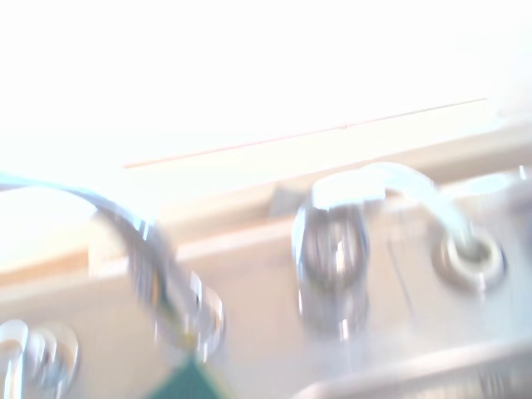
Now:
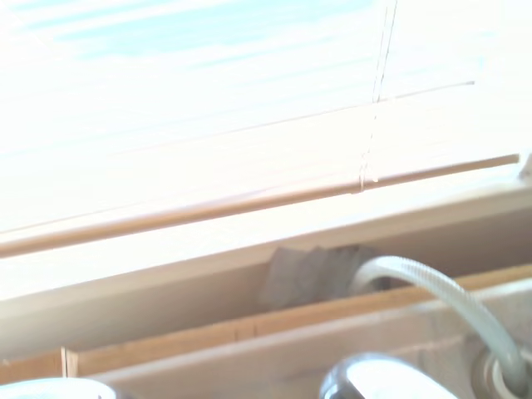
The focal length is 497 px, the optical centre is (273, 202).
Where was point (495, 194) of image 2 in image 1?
[470, 136]
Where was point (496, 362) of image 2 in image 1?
[450, 237]
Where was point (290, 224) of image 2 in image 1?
[285, 165]
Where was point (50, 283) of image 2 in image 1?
[76, 221]
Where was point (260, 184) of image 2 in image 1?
[257, 126]
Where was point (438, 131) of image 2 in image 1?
[414, 76]
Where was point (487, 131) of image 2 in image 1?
[458, 75]
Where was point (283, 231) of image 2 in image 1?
[279, 172]
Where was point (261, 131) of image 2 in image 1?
[255, 77]
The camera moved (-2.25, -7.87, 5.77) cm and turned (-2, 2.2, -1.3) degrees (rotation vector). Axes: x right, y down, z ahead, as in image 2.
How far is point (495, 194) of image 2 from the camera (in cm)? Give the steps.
Match in image 1: (470, 136)
Lens distortion: small
Without the rotation = (470, 136) rotated by (2, -2.2, 1.3) degrees = (451, 124)
Parallax in y = 124 - 194 = -70 px
Pixels from centre = 124 - 202 = -78 px
Depth = (focal length * move down - pixels from centre * move ahead) / parallax = (497 * (-7.87) - (-78) * 5.77) / (-70) = (-3911.39 - (-450.06)) / (-70) = -3461.33 / (-70) = 49.4 cm
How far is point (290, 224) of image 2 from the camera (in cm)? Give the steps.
Match in image 1: (285, 165)
Lens distortion: small
Without the rotation = (285, 165) rotated by (2, -2.2, 1.3) degrees = (267, 148)
Parallax in y = 148 - 224 = -76 px
Pixels from centre = 148 - 202 = -54 px
Depth = (focal length * move down - pixels from centre * move ahead) / parallax = (497 * (-7.87) - (-54) * 5.77) / (-76) = (-3911.39 - (-311.58)) / (-76) = -3599.81 / (-76) = 47.4 cm
